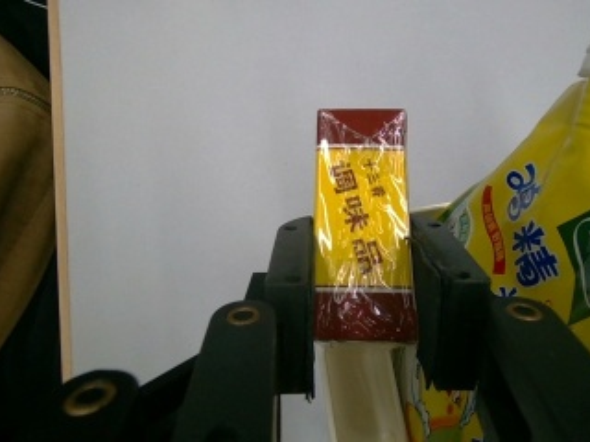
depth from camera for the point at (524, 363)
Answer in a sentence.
The camera is separated from the point at (524, 363) by 0.054 m.
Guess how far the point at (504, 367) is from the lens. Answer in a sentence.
The point at (504, 367) appears at a camera distance of 0.060 m.
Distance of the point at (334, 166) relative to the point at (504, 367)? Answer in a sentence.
Between the point at (504, 367) and the point at (334, 166), the distance is 0.064 m.
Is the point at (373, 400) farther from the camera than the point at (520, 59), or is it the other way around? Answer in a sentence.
Checking the point at (373, 400) against the point at (520, 59), the farther from the camera turns out to be the point at (520, 59).
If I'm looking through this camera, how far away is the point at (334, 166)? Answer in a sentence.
The z-distance from the camera to the point at (334, 166) is 0.107 m.
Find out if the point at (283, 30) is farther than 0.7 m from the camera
No.
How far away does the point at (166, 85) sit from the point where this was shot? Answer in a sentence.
Along the camera's viewing axis, the point at (166, 85) is 0.310 m out.
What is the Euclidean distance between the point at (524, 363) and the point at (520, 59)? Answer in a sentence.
The distance from the point at (524, 363) to the point at (520, 59) is 0.347 m.
